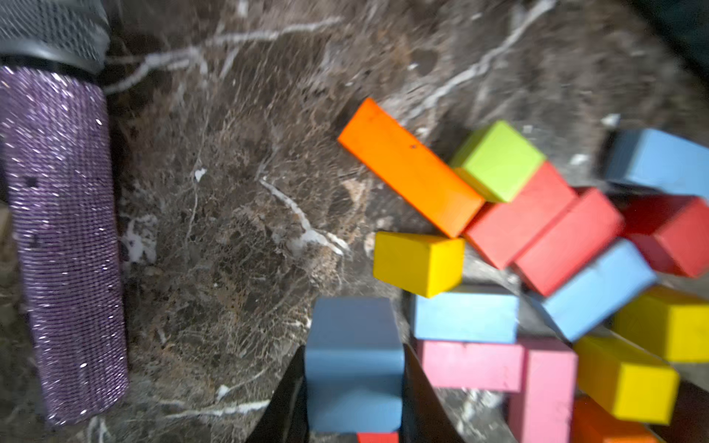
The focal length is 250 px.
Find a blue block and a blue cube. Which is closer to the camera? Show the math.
Blue block: at (353, 346), depth ≈ 7.3 cm
Blue cube: at (614, 279), depth ≈ 14.5 cm
Depths: 7.3 < 14.5
Closer: blue block
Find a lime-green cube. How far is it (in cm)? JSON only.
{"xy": [496, 160], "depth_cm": 12.7}
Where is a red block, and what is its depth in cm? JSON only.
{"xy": [506, 226], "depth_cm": 14.4}
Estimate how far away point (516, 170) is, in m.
0.127
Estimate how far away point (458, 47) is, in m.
0.151
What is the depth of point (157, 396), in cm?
17.6
